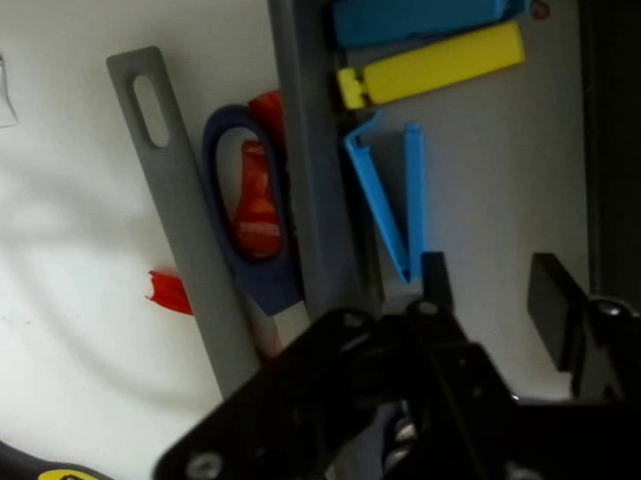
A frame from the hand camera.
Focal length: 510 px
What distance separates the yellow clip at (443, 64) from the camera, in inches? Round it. I'd say 7 inches.
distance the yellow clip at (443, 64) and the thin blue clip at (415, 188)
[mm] Straight line: 43 millimeters.
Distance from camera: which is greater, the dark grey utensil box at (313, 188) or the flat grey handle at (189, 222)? My answer is the flat grey handle.
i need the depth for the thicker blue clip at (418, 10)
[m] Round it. 0.15 meters, roughly.
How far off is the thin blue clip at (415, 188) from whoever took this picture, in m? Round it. Estimated at 0.18 meters.
